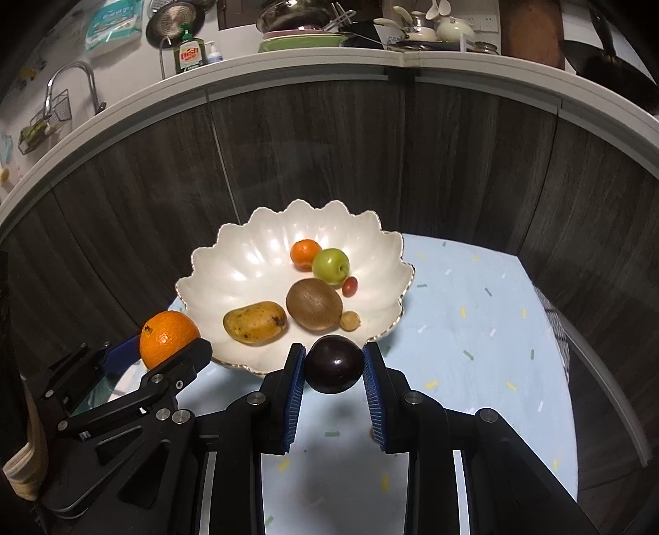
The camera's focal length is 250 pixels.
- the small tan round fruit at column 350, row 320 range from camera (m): 0.277
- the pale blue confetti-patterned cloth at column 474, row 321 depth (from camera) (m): 0.286
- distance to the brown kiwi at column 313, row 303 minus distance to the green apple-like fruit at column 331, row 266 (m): -0.048
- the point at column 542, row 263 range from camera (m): 0.338
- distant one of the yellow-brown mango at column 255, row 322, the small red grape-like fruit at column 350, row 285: small red grape-like fruit
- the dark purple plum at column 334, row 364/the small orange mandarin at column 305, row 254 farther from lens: small orange mandarin
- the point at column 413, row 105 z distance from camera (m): 0.470
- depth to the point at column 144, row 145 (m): 0.325
